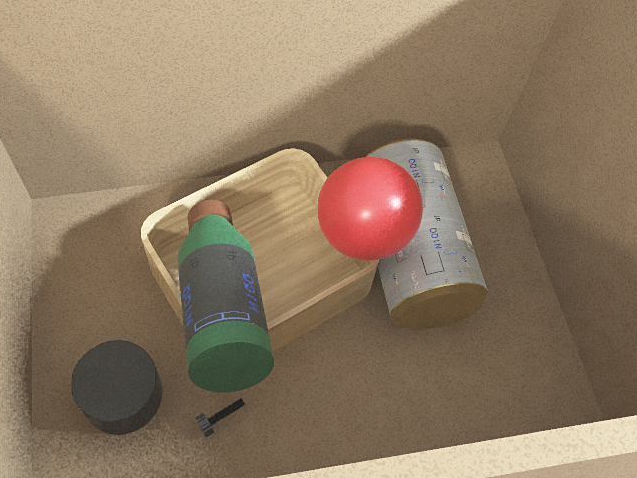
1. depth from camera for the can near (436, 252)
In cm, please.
47.9 centimetres.
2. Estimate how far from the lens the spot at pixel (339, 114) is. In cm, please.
53.6 centimetres.
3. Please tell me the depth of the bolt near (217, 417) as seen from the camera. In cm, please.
47.3 centimetres.
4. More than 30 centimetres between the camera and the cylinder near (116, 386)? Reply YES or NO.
YES.
